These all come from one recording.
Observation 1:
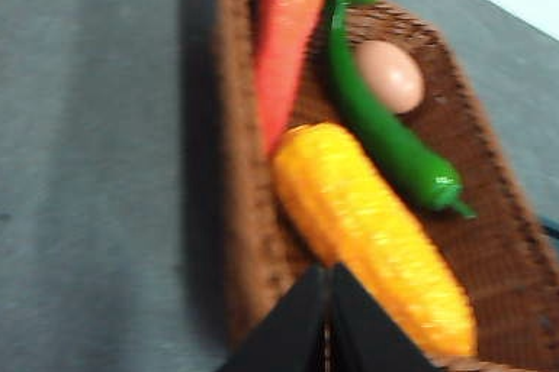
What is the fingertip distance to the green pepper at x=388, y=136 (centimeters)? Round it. 29 centimetres
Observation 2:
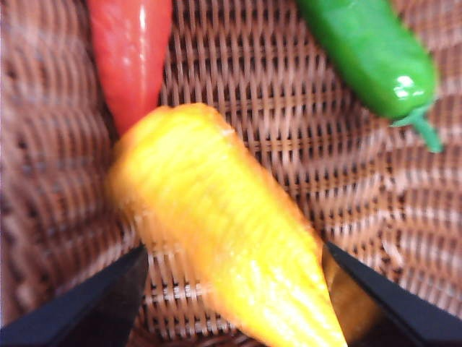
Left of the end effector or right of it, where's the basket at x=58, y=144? left
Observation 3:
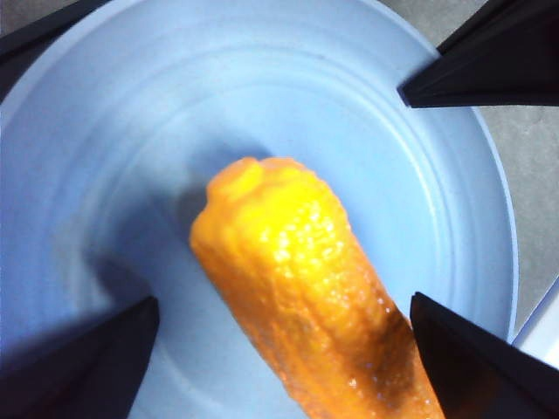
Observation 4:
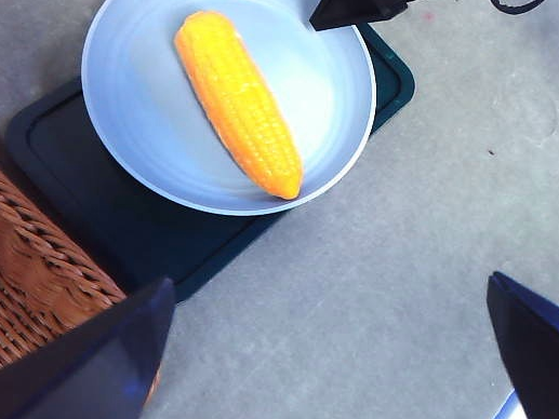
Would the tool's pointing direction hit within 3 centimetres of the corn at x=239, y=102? no
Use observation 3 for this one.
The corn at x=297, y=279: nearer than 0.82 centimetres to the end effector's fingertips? no
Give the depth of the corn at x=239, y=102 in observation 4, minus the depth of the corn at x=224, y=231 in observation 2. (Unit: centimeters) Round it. 20 centimetres
